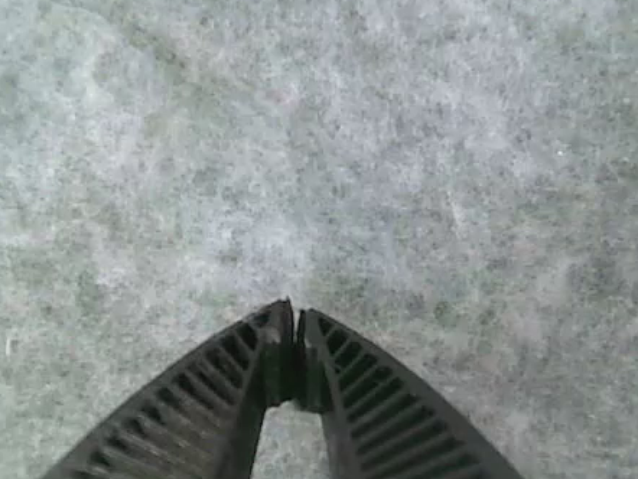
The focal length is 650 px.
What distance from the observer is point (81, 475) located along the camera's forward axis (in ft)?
0.276

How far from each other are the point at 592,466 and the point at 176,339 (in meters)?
0.089

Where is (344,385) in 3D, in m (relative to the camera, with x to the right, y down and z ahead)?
(0.004, 0.024, 0.107)

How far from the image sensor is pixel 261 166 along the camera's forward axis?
13.6 centimetres

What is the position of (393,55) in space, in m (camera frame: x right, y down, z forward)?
(0.016, -0.040, 0.139)

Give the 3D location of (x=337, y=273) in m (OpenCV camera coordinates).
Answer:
(0.004, 0.007, 0.134)

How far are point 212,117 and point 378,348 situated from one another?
0.060 meters

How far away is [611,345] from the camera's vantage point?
5.33 inches

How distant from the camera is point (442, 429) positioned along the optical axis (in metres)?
0.093

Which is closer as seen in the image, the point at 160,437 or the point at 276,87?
the point at 160,437

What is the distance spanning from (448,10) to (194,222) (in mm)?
72

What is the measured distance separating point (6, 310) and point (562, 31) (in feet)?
0.428

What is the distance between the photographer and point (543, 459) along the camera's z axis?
0.437ft

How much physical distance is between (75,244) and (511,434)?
0.097 meters

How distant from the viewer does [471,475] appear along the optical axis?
83 millimetres

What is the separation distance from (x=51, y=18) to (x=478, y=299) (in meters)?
0.106

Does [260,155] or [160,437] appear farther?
[260,155]

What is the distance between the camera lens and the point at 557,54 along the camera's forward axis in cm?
14.1

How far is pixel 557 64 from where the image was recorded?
140mm

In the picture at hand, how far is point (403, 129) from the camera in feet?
0.452
